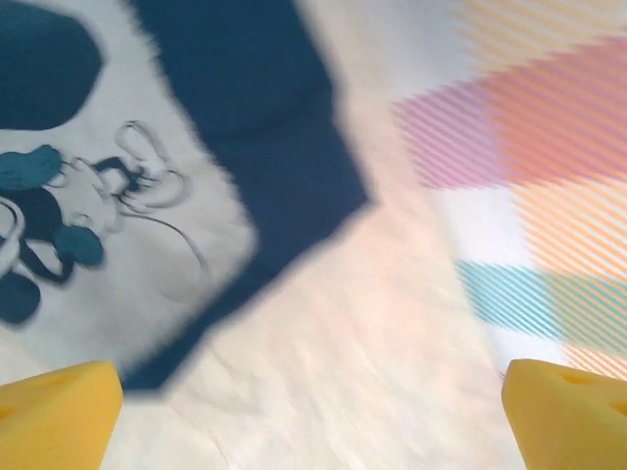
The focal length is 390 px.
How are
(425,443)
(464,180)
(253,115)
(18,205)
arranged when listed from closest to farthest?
(18,205), (253,115), (464,180), (425,443)

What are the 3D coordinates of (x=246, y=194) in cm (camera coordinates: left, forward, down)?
(3.9, 24.6, -2.7)

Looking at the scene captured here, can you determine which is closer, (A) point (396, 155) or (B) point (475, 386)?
(A) point (396, 155)

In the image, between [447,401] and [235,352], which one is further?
[447,401]

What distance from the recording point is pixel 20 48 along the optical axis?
0.563 ft

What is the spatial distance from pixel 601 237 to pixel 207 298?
0.28 m

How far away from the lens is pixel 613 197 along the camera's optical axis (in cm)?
25.1

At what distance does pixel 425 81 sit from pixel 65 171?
25.4cm

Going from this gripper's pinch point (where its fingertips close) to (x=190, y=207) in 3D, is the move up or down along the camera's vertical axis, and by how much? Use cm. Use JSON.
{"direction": "up", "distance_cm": 5.3}

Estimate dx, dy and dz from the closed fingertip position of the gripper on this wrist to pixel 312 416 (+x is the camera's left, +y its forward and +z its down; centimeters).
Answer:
(-0.2, 20.7, 10.6)

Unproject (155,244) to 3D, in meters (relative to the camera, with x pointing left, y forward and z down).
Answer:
(0.090, 0.227, 0.005)

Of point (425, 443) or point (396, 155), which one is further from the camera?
point (425, 443)

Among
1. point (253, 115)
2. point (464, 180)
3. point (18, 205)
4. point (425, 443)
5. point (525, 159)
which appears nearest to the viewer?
point (18, 205)

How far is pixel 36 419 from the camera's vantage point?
0.07m

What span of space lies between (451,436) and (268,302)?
0.903ft

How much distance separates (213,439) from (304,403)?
0.07 m

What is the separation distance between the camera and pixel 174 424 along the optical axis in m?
0.24

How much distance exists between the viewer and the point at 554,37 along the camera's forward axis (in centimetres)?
22.0

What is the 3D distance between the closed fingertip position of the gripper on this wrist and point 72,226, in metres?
0.16

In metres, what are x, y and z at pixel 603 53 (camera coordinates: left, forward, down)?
(-0.163, 0.209, -0.101)

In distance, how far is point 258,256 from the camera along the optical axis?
0.849 feet

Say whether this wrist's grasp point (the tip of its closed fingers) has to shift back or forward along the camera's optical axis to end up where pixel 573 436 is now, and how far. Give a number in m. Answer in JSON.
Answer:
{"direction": "back", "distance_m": 0.022}

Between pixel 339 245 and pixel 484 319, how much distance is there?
0.22 meters

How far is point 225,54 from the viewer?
8.74 inches

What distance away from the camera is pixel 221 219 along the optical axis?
24.5 centimetres

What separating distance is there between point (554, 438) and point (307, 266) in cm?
21.9

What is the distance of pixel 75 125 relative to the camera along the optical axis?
7.43 inches
